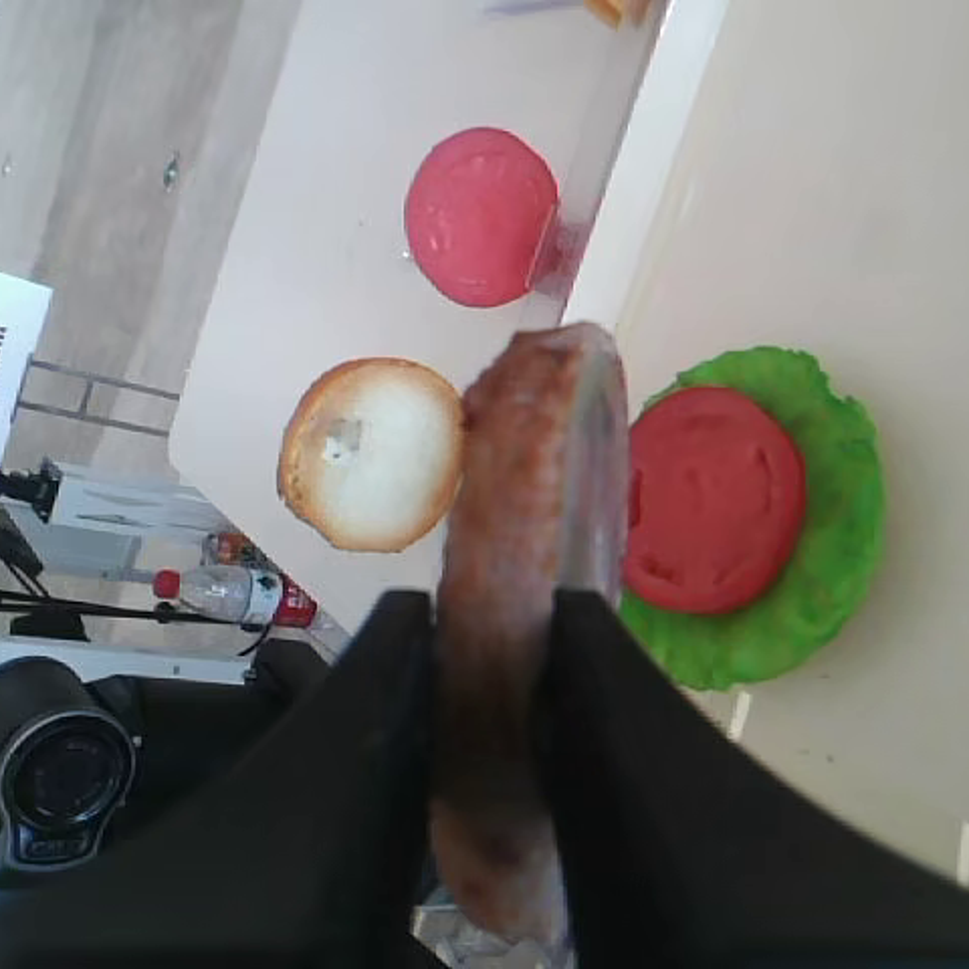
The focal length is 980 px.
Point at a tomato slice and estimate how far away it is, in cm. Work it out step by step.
Pixel: (717, 473)
Endpoints: (710, 611), (721, 387)
Apparent span = √((721 − 710)² + (611 − 387)²) = 224 px
Real span ≈ 7.8 cm
Distance = focal length × real span / apparent span = 980 × 7.8 / 224 = 34.1 cm
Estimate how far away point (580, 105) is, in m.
0.48
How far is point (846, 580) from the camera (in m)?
0.30
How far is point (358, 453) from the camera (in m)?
0.45
